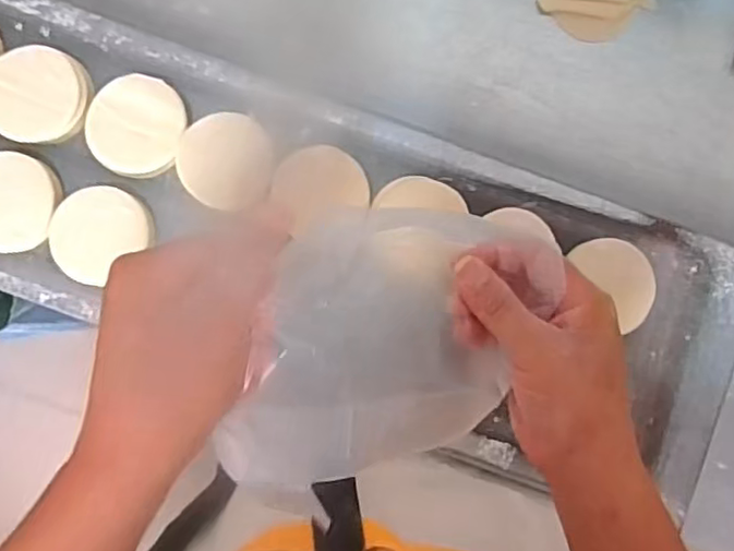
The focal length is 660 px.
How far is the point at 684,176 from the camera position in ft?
1.986

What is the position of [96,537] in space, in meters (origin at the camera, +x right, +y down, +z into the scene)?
(-0.114, 0.112, 0.313)

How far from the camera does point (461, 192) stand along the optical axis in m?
0.605

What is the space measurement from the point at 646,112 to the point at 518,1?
16.8 cm

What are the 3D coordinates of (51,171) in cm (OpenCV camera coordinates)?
(-28.3, -9.7, 64.3)

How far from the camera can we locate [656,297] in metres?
0.587

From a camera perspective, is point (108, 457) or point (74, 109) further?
point (74, 109)

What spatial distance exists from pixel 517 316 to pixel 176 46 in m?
0.467

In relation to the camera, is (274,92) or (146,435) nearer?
(146,435)

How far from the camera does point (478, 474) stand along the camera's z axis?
606 mm

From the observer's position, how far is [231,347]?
1.099 ft

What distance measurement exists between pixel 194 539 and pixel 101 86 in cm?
39.8

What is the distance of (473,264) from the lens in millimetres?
364

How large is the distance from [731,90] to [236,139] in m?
0.487

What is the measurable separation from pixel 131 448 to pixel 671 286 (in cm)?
48.2

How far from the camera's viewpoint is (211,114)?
629 millimetres

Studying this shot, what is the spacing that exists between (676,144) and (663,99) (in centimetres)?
4.6

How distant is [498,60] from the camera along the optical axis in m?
0.620

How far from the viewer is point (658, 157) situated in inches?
23.74

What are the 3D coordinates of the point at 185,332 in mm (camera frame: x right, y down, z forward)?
(-83, 26, 328)

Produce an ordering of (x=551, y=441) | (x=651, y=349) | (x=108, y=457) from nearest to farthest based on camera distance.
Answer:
1. (x=108, y=457)
2. (x=551, y=441)
3. (x=651, y=349)

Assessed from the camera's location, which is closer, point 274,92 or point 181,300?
point 181,300

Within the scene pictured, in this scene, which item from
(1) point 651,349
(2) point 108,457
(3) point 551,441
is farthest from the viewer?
(1) point 651,349
